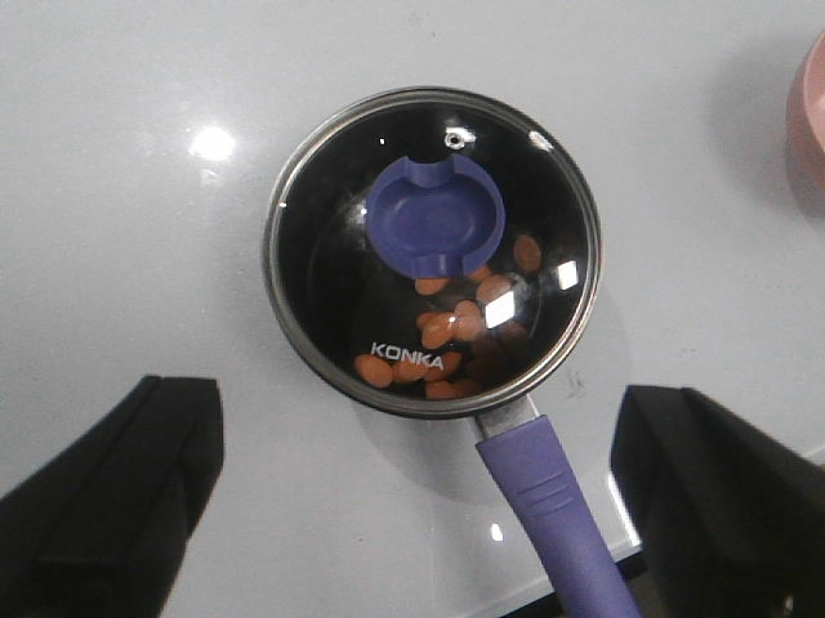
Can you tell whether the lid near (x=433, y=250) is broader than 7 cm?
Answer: Yes
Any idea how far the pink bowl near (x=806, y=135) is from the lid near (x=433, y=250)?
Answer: About 24.4 cm
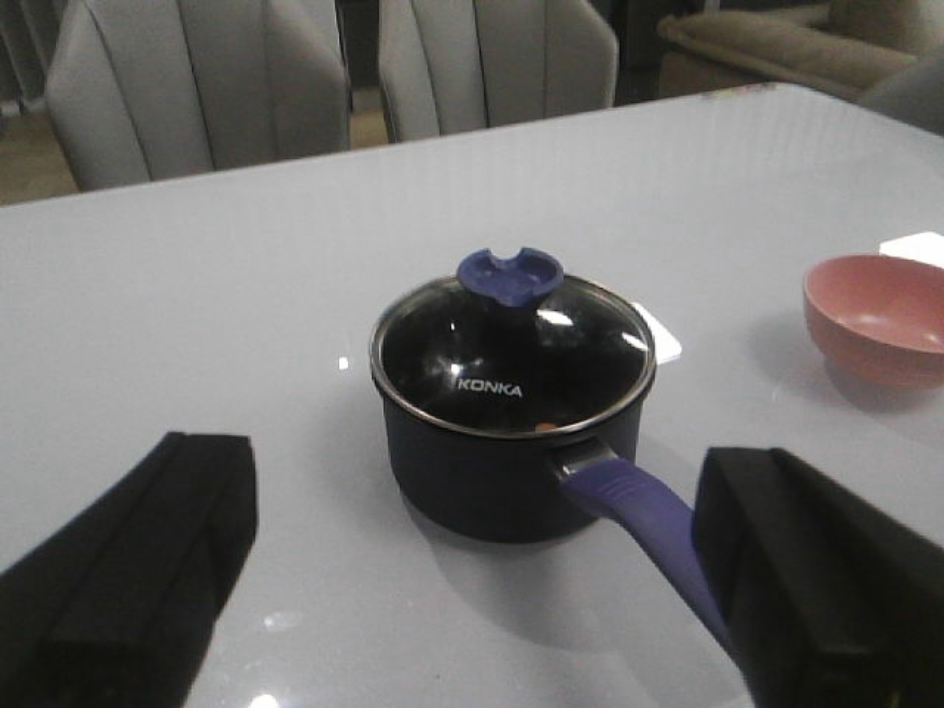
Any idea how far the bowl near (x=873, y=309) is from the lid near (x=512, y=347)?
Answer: About 33.4 cm
